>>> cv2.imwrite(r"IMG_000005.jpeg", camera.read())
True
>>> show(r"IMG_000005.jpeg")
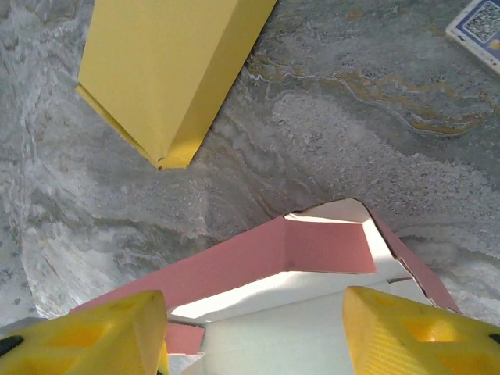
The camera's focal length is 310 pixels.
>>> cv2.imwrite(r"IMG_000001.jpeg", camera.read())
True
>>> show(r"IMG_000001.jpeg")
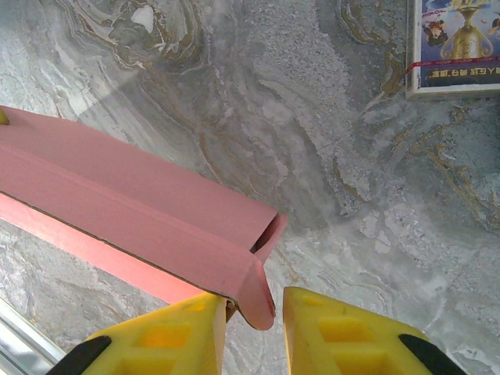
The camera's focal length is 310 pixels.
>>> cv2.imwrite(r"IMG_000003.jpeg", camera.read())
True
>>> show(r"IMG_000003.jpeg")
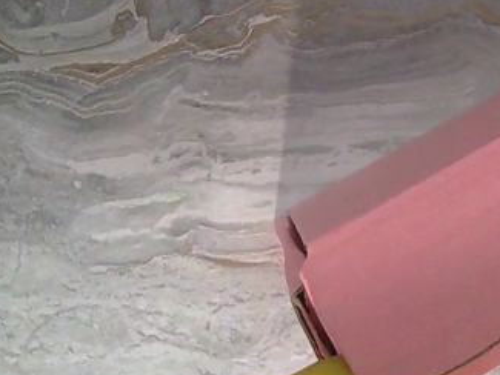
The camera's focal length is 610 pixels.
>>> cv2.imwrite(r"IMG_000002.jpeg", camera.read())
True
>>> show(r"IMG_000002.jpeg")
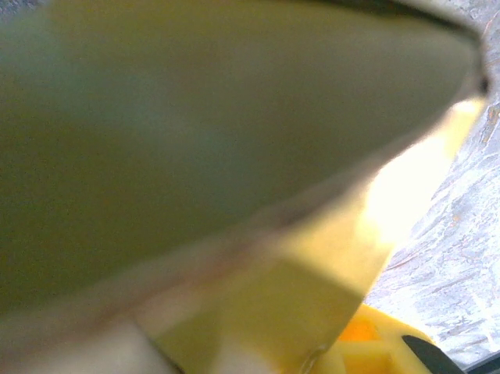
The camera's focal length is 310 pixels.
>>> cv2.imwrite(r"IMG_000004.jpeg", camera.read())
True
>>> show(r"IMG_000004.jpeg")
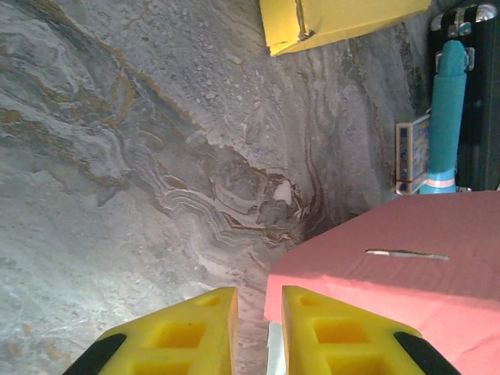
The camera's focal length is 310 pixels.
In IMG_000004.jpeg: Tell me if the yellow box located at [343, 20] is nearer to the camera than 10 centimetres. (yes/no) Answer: no
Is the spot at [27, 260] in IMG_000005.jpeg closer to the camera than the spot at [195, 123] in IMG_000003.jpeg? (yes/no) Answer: no
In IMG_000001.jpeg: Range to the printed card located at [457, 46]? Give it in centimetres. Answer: 18.9 centimetres
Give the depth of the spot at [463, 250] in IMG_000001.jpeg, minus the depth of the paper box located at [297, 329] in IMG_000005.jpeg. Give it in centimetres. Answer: -4.5 centimetres
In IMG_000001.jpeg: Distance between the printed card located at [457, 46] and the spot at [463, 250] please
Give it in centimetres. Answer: 13.6 centimetres
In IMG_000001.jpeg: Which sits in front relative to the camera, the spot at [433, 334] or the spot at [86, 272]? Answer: the spot at [433, 334]
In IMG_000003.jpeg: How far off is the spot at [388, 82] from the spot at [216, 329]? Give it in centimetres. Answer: 11.1 centimetres
